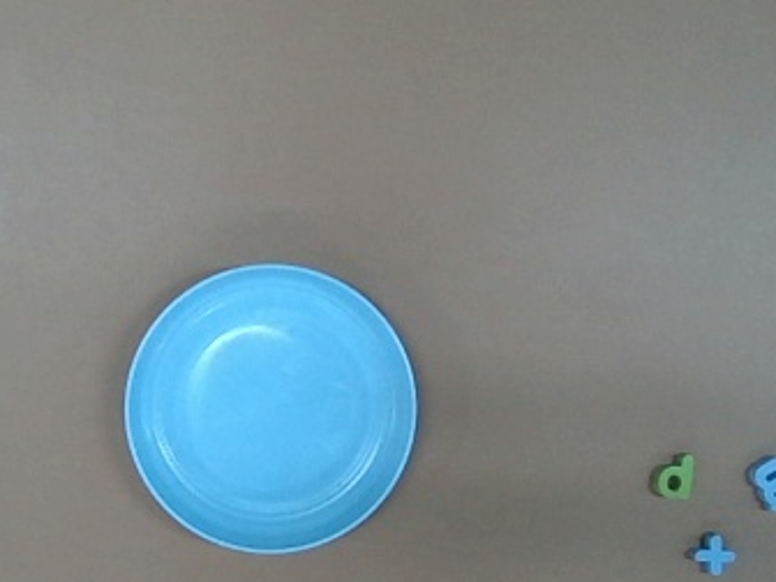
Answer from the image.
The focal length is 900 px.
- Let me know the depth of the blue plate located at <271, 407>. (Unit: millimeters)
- The camera is 634 mm from the blue plate located at <271, 407>.
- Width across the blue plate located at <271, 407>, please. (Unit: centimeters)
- I'd put it at 20.2 cm.
